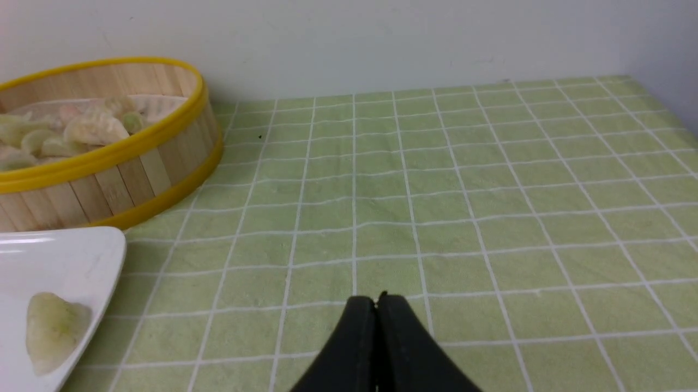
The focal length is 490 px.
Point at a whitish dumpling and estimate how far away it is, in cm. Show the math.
Pixel: (56, 317)
Edges: (27, 327), (76, 346)
Size in pixels = sqrt((76 - 27)^2 + (346 - 327)^2) = 53 px
True size ≈ 3.4 cm
Depth = focal length * true size / size in pixels = 490 * 3.4 / 53 = 31.4 cm
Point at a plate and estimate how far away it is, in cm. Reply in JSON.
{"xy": [61, 262], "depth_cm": 37.4}
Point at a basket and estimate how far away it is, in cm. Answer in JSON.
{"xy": [117, 184], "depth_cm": 39.7}
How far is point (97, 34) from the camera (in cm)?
57.2
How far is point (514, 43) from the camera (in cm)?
56.7
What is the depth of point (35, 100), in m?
0.551
